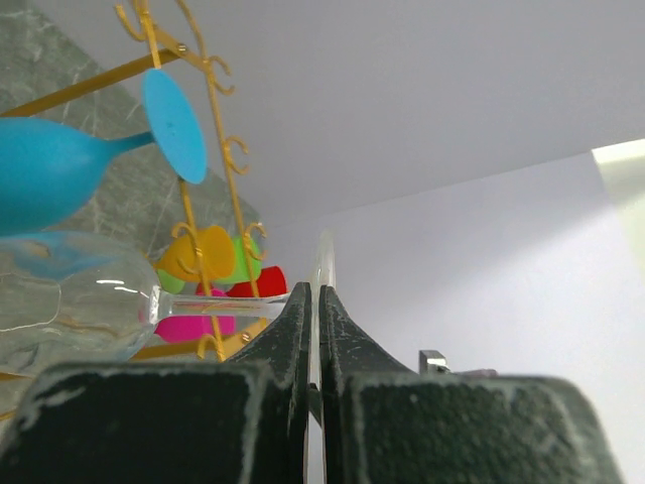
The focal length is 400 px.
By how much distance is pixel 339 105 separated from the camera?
0.773 m

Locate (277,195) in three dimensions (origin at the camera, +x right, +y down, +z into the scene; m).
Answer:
(-0.117, -0.131, 1.050)

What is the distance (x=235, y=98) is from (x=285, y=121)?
11.2 cm

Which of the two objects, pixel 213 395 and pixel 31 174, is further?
pixel 31 174

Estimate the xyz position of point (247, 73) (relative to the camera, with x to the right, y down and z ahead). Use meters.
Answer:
(-0.132, -0.306, 0.699)

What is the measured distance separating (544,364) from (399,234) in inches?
17.15

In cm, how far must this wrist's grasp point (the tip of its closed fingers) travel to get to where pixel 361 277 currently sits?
87.3

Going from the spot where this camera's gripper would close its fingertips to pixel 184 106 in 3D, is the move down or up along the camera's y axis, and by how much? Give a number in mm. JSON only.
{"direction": "up", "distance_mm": 119}

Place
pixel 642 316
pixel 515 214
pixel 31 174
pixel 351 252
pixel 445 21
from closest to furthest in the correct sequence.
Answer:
pixel 31 174
pixel 445 21
pixel 642 316
pixel 515 214
pixel 351 252

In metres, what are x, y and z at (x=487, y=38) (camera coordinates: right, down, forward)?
(0.272, -0.337, 0.639)

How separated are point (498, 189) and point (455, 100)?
11.92 inches

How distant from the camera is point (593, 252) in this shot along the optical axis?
0.832 m

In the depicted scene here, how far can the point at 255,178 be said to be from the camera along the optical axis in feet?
3.238

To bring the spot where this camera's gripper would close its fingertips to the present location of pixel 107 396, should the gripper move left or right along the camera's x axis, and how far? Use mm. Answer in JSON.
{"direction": "left", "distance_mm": 19}

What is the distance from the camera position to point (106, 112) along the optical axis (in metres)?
0.665

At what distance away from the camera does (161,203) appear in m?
0.754

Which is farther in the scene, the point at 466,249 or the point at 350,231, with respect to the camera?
the point at 350,231

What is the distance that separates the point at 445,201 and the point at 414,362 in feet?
1.351

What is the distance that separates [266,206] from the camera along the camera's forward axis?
3.613 ft

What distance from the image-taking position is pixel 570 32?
62.5 cm

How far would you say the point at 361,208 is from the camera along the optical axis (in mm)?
1099

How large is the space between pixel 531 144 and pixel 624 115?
0.171 metres

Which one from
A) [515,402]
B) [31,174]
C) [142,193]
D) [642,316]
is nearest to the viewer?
[515,402]

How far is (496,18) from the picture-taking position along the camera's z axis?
1.995 feet

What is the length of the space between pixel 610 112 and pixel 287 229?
0.809 metres

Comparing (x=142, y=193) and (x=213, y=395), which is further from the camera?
(x=142, y=193)

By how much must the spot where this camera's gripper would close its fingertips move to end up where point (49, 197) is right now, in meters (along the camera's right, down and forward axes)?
(-0.190, -0.052, 0.121)
